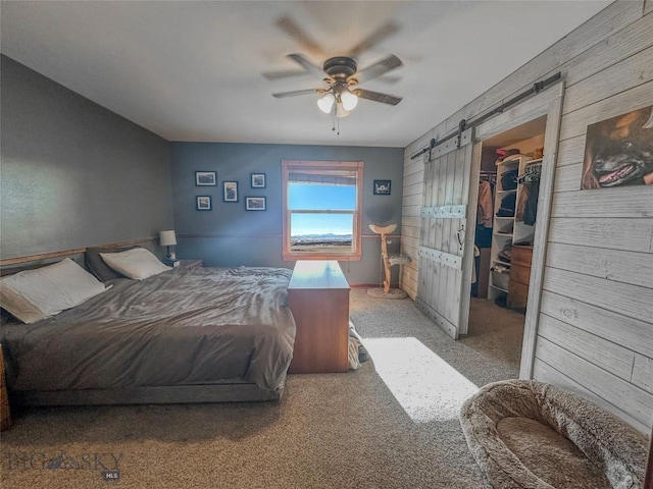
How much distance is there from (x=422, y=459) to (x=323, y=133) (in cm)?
376

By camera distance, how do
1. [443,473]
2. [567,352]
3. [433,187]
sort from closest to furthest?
[443,473] < [567,352] < [433,187]

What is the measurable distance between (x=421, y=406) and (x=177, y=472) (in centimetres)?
152

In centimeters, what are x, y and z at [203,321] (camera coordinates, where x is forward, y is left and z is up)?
(186, 86, -54)

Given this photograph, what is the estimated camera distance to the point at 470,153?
8.83 feet

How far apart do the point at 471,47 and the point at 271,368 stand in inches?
101

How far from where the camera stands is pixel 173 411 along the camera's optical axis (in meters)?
1.78

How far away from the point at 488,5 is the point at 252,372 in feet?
8.41

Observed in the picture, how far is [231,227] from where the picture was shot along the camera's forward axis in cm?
460

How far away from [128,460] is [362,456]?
50.2 inches

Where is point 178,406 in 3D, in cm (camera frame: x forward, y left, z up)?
(182, 102, -111)

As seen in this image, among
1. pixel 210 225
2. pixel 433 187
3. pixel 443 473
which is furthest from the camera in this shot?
pixel 210 225

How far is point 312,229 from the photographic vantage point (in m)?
4.75

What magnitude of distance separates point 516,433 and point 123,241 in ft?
13.7

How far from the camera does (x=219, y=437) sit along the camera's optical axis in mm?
1587

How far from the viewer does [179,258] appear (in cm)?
461

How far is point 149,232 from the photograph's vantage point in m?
3.86

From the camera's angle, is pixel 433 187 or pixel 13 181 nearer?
pixel 13 181

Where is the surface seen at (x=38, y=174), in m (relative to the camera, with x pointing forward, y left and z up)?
(2.28, 2.46, 0.60)

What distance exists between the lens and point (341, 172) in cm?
462

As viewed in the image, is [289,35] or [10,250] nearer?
[289,35]

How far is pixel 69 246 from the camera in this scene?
2578 millimetres

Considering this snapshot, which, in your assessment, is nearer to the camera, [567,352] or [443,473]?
[443,473]
